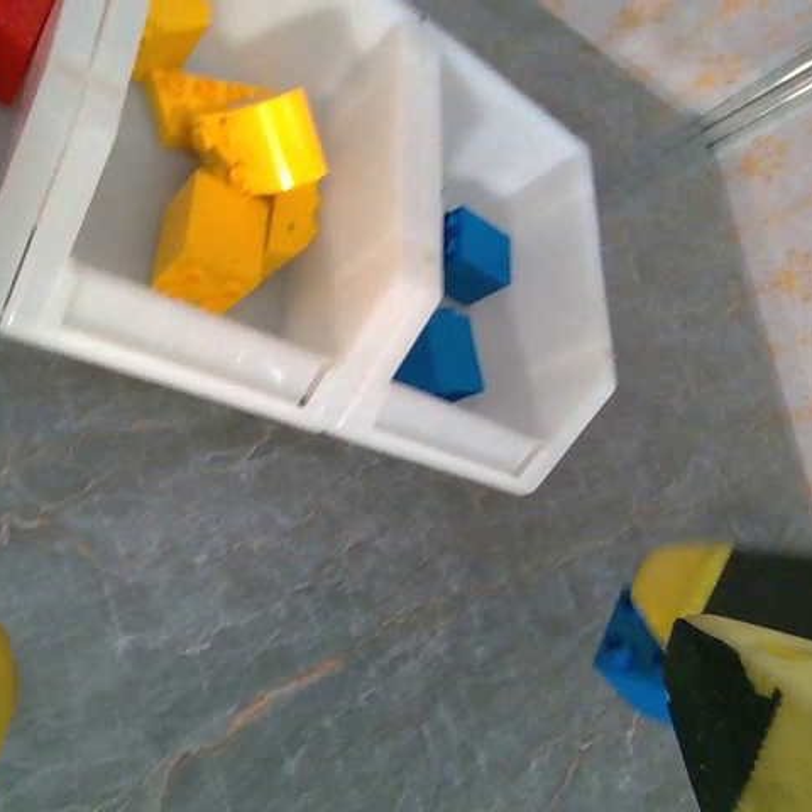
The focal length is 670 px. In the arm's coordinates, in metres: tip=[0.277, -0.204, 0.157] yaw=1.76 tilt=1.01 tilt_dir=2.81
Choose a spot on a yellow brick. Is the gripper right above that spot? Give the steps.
Yellow brick: pixel (208, 261)
Spot straight below the gripper: (42, 661)
Error right in the image ≈ 0.028 m
Error up in the image ≈ 0.135 m
Image right, in the arm's axes = (cos(yaw), sin(yaw)) = (cos(1.76), sin(1.76)) = (-0.188, 0.982)
Image up, in the arm's axes = (-sin(yaw), cos(yaw)) = (-0.982, -0.188)
Move = error right · image right + error up · image up = 0.028 · (-0.188, 0.982) + 0.135 · (-0.982, -0.188) = (-0.138, 0.002) m
New position = tip + move = (0.277, -0.204) + (-0.138, 0.002) = (0.139, -0.202) m
Distance to move = √((-0.138)² + 0.002²) = 0.138 m
Lined up (within 0.02 m)? 0.138 ≥ 0.02, so no
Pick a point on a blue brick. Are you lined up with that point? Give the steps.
Blue brick: pixel (630, 658)
Spot straight below the gripper: (42, 661)
Error right in the image ≈ 0.152 m
Error up in the image ≈ 0.000 m
Image right, in the arm's axes = (cos(yaw), sin(yaw)) = (cos(1.76), sin(1.76)) = (-0.188, 0.982)
Image up, in the arm's axes = (-sin(yaw), cos(yaw)) = (-0.982, -0.188)
Move = error right · image right + error up · image up = 0.152 · (-0.188, 0.982) + 0.000 · (-0.982, -0.188) = (-0.029, 0.149) m
New position = tip + move = (0.277, -0.204) + (-0.029, 0.149) = (0.248, -0.055) m
Distance to move = √((-0.029)² + 0.149²) = 0.152 m
Lined up (within 0.02 m)? 0.152 ≥ 0.02, so no
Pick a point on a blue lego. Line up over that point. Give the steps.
Blue lego: pixel (476, 246)
Spot straight below the gripper: (42, 661)
Error right in the image ≈ 0.174 m
Error up in the image ≈ 0.200 m
Image right, in the arm's axes = (cos(yaw), sin(yaw)) = (cos(1.76), sin(1.76)) = (-0.188, 0.982)
Image up, in the arm's axes = (-sin(yaw), cos(yaw)) = (-0.982, -0.188)
Move = error right · image right + error up · image up = 0.174 · (-0.188, 0.982) + 0.200 · (-0.982, -0.188) = (-0.229, 0.133) m
New position = tip + move = (0.277, -0.204) + (-0.229, 0.133) = (0.048, -0.071) m
Distance to move = √((-0.229)² + 0.133²) = 0.265 m
Lined up to begin with (within 0.02 m)? 0.265 ≥ 0.02, so no
